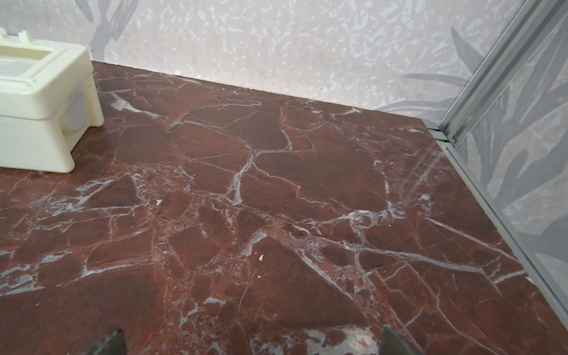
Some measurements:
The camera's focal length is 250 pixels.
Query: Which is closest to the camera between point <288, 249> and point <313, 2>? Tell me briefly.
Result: Point <288, 249> is the nearer one.
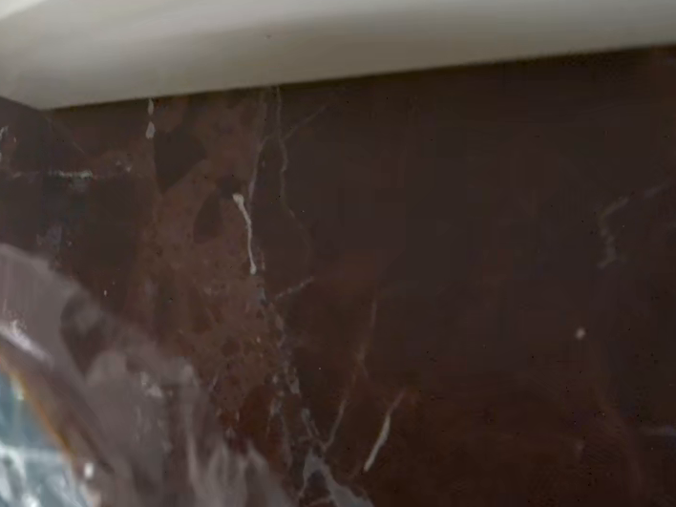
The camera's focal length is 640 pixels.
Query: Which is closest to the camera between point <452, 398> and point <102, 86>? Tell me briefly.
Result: Point <452, 398> is the nearer one.
